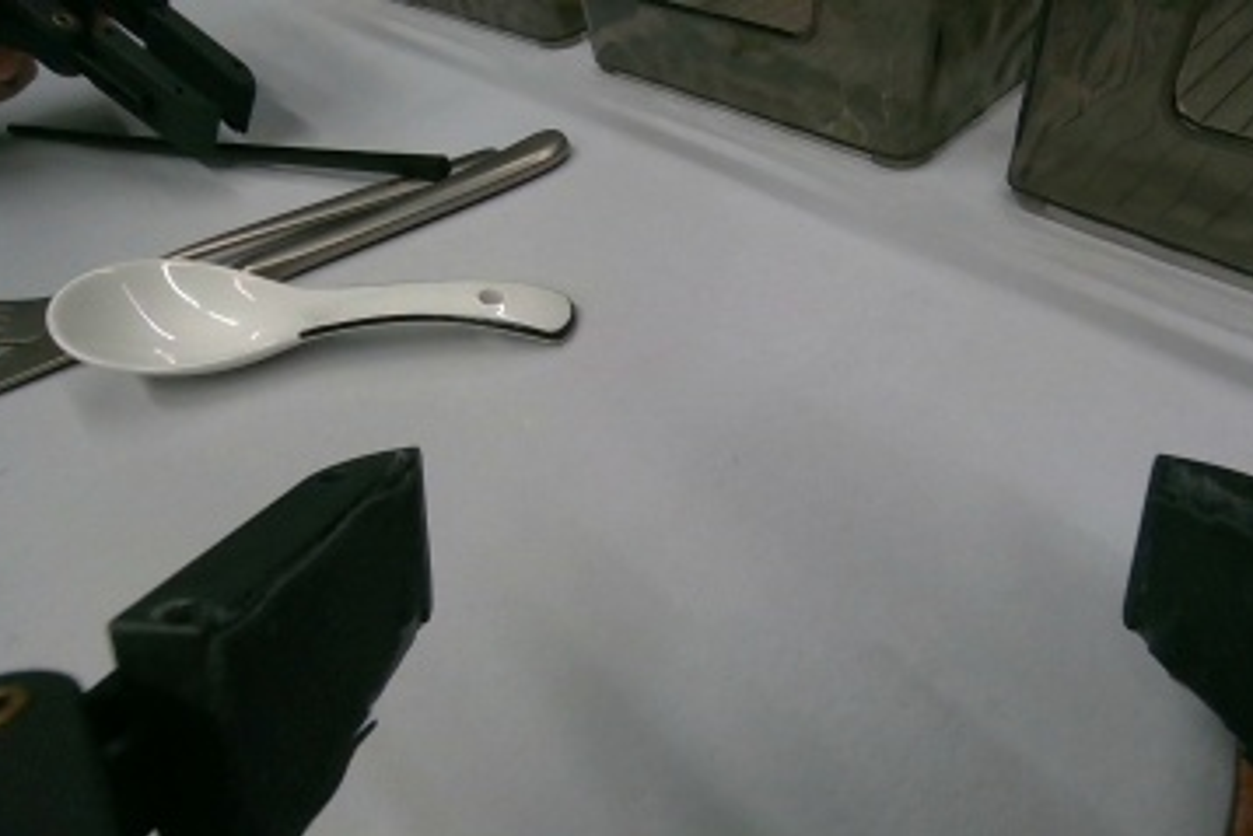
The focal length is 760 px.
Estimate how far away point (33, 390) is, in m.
0.21
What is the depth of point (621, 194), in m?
0.23
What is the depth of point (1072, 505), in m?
0.14
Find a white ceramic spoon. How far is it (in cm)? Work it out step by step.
Position in the image: (204, 316)
Endpoints: (47, 318), (572, 318)
Apparent size = 572 - 47 = 525 px
Physical size: about 13.3 cm
Depth = focal length * physical size / apparent size = 760 * 13.3 / 525 = 19.3 cm
